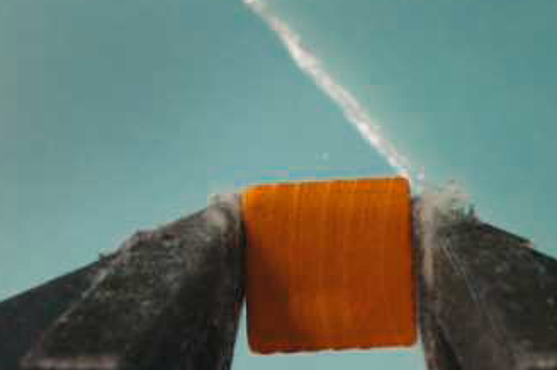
For the block, the width is 21 mm.
Measured from the camera, the block is 138 mm away.
